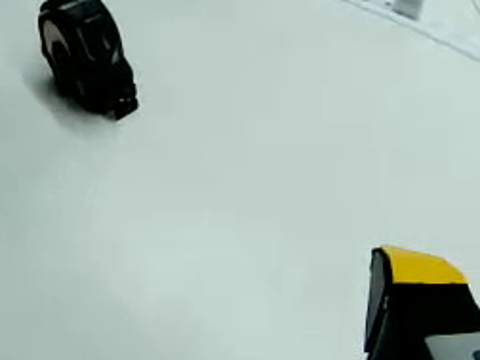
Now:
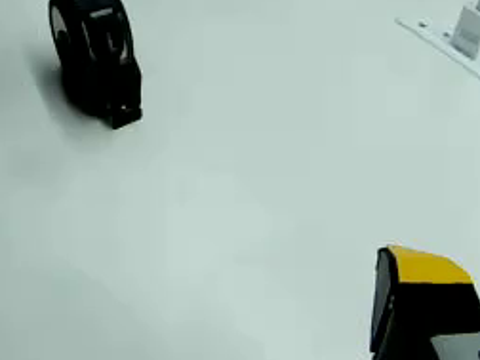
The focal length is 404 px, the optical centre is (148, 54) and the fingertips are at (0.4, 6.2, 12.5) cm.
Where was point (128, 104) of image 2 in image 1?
[126, 97]
